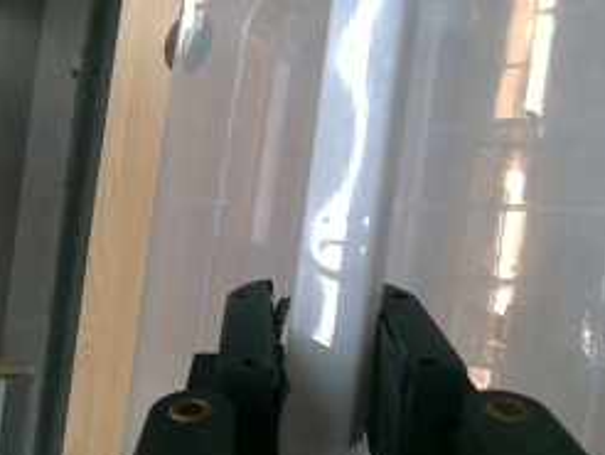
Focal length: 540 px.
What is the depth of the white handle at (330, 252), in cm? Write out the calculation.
Physical size ≈ 1.5 cm
Edge pixels: (300, 250), (384, 258)
Size in pixels = √((384 − 300)² + (258 − 250)²) = 84 px
Depth = focal length × physical size / size in pixels = 540 × 1.5 / 84 = 9.6 cm
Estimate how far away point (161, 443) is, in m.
0.067
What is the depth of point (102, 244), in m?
0.458
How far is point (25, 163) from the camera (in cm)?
151.5
